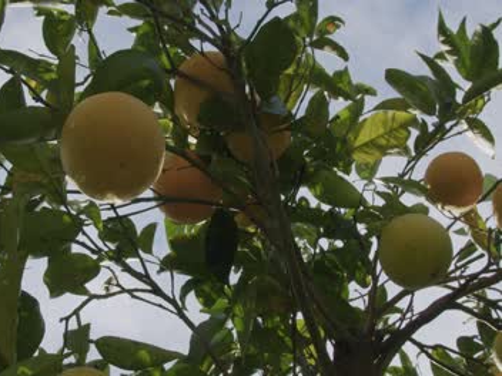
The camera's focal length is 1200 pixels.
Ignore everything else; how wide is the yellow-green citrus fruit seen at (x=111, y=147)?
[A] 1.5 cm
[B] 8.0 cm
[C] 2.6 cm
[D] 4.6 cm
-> B
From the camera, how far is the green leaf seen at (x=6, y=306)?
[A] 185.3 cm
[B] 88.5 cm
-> B
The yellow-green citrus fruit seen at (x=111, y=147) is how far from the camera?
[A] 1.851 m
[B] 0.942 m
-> B
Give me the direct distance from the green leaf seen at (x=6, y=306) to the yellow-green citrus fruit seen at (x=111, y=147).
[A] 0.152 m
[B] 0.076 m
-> A
